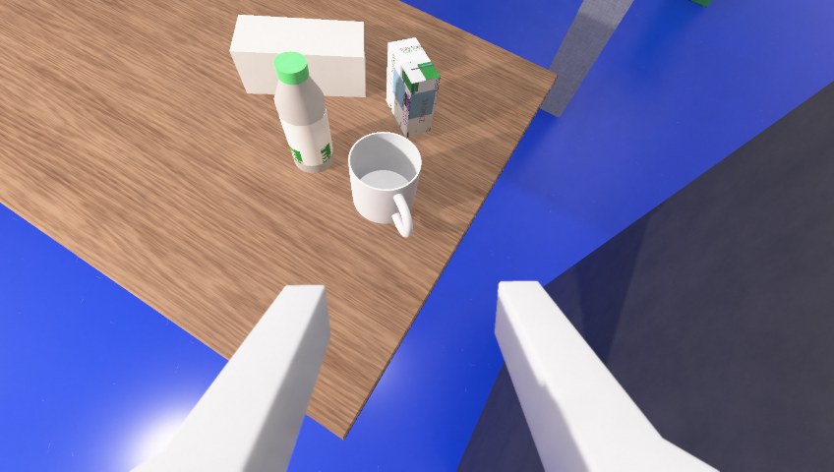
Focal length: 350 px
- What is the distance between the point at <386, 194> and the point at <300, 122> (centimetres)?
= 12
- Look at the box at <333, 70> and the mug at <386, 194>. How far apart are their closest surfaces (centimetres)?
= 13
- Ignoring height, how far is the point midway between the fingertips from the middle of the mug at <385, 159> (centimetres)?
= 21
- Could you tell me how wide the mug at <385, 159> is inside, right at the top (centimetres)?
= 7
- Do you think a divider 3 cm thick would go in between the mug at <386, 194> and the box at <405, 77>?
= yes
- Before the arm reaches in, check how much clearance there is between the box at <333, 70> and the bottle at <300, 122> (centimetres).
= 8
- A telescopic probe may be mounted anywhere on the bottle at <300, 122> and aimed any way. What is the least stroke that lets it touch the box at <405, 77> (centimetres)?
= 10
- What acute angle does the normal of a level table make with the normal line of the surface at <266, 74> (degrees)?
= 90
